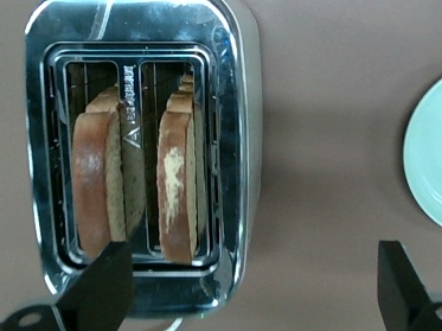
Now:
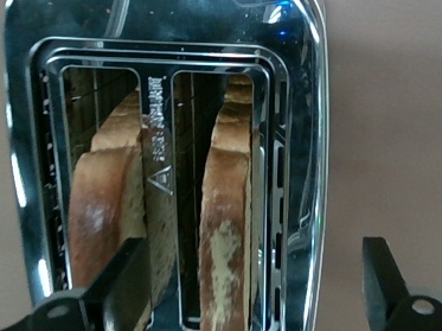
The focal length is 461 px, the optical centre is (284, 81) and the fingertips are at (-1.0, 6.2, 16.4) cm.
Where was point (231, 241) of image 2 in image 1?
[177, 160]
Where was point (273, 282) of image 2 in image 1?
[213, 214]
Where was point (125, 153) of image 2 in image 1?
[108, 114]
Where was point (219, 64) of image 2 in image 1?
[171, 56]
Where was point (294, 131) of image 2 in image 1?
[221, 98]
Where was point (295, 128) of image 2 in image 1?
[222, 96]
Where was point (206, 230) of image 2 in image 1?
[161, 154]
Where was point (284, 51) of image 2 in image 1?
[213, 45]
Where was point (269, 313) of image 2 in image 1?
[212, 238]
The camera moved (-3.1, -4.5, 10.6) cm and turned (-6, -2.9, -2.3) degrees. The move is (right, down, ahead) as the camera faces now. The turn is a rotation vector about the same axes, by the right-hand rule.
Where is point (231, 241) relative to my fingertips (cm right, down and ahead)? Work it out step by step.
Match in image 1: (177, 160)
Lens distortion: small
Corrected for the turn = (177, 160) rotated by (6, 2.9, 2.3) degrees = (200, 107)
Disparity in y = 107 - 241 = -134 px
Pixels from centre = 107 - 81 = 26 px
Depth = (focal length × move down - pixels from centre × move ahead) / disparity = (461 × (-4.5) - 26 × 10.6) / (-134) = (-2074.5 - 275.6) / (-134) = -2350.1 / (-134) = 17.5 cm
Right of the camera = (x - centre x) × depth / focal length = (231 - 284) × 17.5 / 461 = -2.0 cm
Down from the camera = (y - centre y) × depth / focal length = (241 - 81) × 17.5 / 461 = 6.1 cm
From the fingertips = (right, down, depth) - fingertips = (-2.0, 6.1, 17.5) - (-1.0, 6.2, 16.4) = (-1.0, -0.1, 1.1) cm
Between the fingers? maybe
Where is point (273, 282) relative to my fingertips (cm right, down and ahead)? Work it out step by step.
Match in image 1: (213, 214)
Lens distortion: small
Corrected for the turn = (213, 214) rotated by (6, 2.9, 2.3) degrees = (234, 160)
Disparity in y = 160 - 282 = -122 px
Pixels from centre = 160 - 81 = 79 px
Depth = (focal length × move down - pixels from centre × move ahead) / disparity = (461 × (-4.5) - 79 × 10.6) / (-122) = (-2074.5 - 837.4) / (-122) = -2911.9 / (-122) = 23.9 cm
Right of the camera = (x - centre x) × depth / focal length = (273 - 284) × 23.9 / 461 = -0.6 cm
Down from the camera = (y - centre y) × depth / focal length = (282 - 81) × 23.9 / 461 = 10.4 cm
From the fingertips = (right, down, depth) - fingertips = (-0.6, 10.4, 23.9) - (-1.0, 6.2, 16.4) = (0.4, 4.2, 7.5) cm
Between the fingers? no
